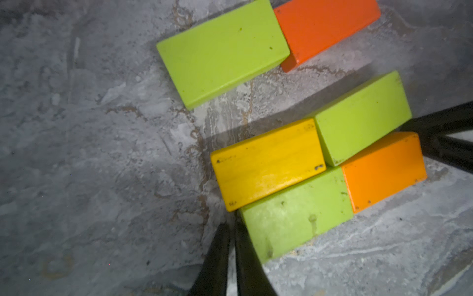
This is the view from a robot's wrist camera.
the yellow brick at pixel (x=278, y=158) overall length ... 5.3cm
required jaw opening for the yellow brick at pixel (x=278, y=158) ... 2.6cm
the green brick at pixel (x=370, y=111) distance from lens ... 8.8cm
